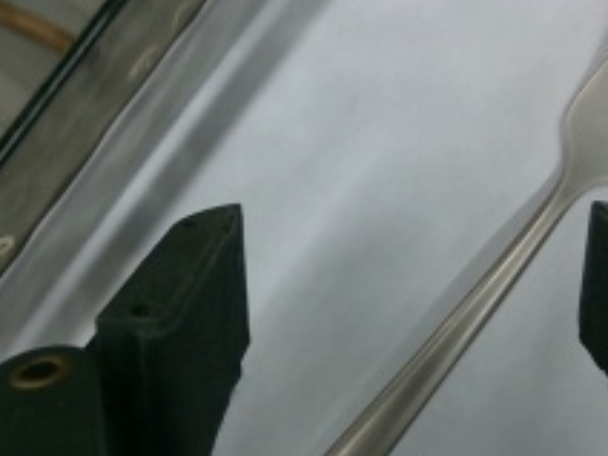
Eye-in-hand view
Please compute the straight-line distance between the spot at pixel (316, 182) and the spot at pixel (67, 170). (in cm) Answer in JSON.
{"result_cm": 5}
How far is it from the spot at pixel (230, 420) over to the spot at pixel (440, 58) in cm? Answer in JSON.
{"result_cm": 9}
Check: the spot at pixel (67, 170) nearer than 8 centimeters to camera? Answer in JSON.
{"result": false}
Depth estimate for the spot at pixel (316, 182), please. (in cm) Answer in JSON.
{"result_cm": 14}
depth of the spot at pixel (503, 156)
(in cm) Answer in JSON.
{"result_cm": 14}
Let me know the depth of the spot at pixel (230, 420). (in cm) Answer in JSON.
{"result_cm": 14}
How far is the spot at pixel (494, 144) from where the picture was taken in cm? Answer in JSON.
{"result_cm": 14}
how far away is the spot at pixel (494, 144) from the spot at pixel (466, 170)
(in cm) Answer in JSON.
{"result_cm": 1}
